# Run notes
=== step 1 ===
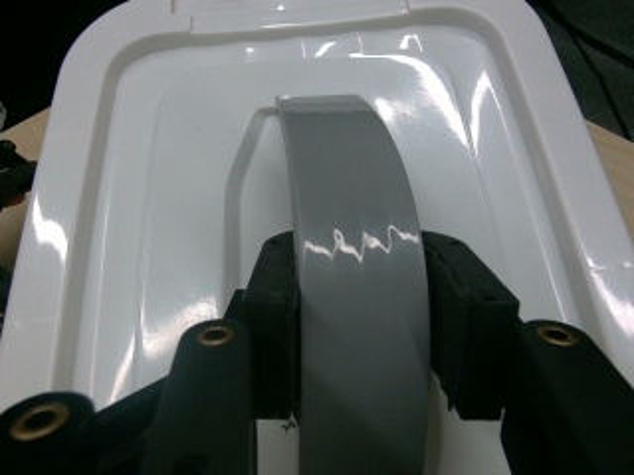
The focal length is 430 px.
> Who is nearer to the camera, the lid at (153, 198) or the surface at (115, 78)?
The lid at (153, 198)
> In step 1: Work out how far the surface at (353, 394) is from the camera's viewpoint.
7.3 centimetres
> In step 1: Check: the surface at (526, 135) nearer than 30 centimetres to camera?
Yes
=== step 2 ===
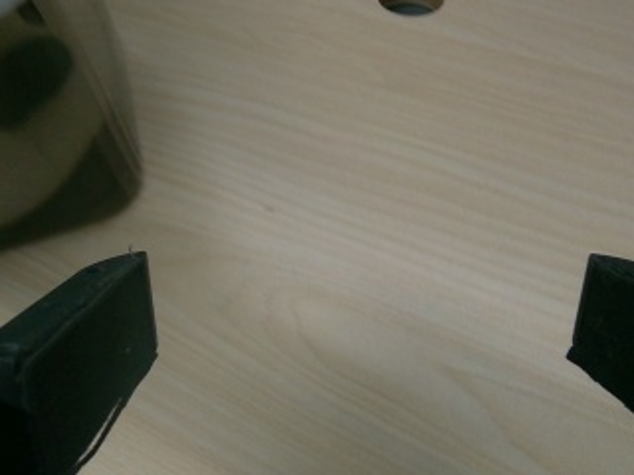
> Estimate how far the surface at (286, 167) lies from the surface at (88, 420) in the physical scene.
18.7 centimetres
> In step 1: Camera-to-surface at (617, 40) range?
139.7 centimetres
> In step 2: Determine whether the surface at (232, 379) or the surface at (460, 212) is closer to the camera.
The surface at (232, 379)
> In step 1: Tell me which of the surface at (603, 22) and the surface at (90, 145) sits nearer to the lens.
The surface at (90, 145)
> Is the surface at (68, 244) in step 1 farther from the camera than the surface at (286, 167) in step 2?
No
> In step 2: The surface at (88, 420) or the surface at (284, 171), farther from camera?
The surface at (284, 171)
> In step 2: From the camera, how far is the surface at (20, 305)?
20.3 centimetres
